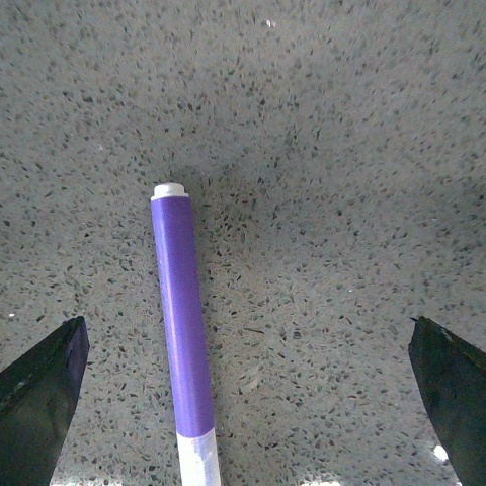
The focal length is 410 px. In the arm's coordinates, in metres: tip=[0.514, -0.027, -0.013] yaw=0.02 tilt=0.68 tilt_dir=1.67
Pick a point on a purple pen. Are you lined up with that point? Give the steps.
Purple pen: pixel (171, 201)
Spot straight below the gripper: (237, 325)
Offset right in the image ≈ -0.025 m
Offset up in the image ≈ 0.046 m
Image right, in the arm's axes = (cos(yaw), sin(yaw)) = (cos(0.02), sin(0.02)) = (1.000, 0.020)
Image up, in the arm's axes = (-sin(yaw), cos(yaw)) = (-0.020, 1.000)
Move = offset right × image right + offset up × image up = -0.025 × (1.000, 0.020) + 0.046 × (-0.020, 1.000) = (-0.026, 0.045) m
Goal = tip + move = (0.514, -0.027) + (-0.026, 0.045) = (0.488, 0.018) m
Length of the move = √((-0.026)² + 0.045²) = 0.052 m
Lined up (within 0.02 m)? 0.052 ≥ 0.02, so no
